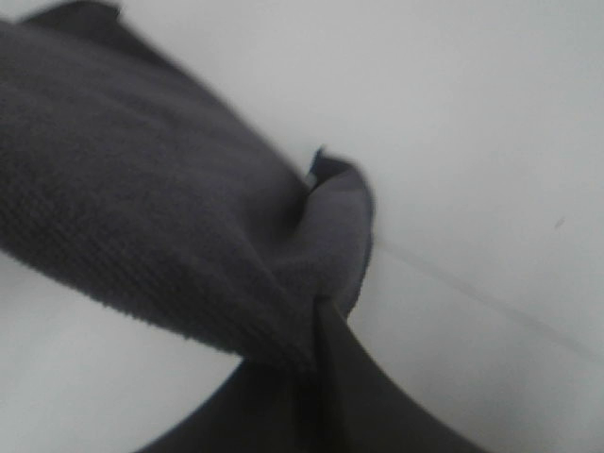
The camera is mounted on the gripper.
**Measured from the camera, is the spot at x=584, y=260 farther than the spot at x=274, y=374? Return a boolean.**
true

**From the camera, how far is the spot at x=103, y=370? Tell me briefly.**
It's 31.4 cm away.

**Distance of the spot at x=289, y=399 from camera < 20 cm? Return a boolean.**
true

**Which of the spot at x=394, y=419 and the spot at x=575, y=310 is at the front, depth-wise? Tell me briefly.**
The spot at x=394, y=419 is nearer.

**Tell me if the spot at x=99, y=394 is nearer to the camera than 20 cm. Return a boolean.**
false

